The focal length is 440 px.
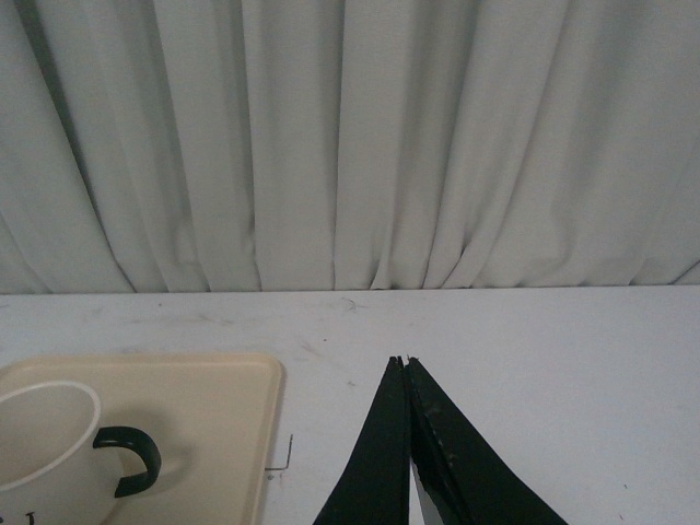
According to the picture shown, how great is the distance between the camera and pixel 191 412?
426 mm

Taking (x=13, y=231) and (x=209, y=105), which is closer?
(x=209, y=105)

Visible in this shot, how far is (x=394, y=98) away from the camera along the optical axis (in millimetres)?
446

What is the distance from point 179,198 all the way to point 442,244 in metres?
0.327

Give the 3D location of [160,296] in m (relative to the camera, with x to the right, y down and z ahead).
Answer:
(-0.261, 0.040, 0.596)

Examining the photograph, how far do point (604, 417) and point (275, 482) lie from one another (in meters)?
0.321

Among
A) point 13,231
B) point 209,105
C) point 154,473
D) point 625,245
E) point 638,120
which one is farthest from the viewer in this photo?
point 625,245

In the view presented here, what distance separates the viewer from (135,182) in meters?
0.482

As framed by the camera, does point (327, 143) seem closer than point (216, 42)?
No

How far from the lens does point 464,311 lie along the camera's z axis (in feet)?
1.885

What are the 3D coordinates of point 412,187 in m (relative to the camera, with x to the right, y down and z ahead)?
(0.075, -0.097, 0.527)

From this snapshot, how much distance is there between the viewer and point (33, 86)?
43.5 centimetres

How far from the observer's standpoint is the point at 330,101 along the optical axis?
1.520 ft

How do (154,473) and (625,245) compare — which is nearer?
(154,473)

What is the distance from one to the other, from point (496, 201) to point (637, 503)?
326mm

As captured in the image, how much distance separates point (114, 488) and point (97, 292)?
34.8cm

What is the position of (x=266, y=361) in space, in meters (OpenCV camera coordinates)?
(-0.093, 0.104, 0.483)

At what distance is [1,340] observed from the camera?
1.706 ft

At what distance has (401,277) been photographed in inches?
23.75

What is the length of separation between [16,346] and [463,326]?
0.539m

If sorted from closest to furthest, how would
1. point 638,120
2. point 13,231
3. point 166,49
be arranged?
point 166,49
point 638,120
point 13,231

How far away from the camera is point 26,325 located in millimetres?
544

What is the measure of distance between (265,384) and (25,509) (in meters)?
0.222
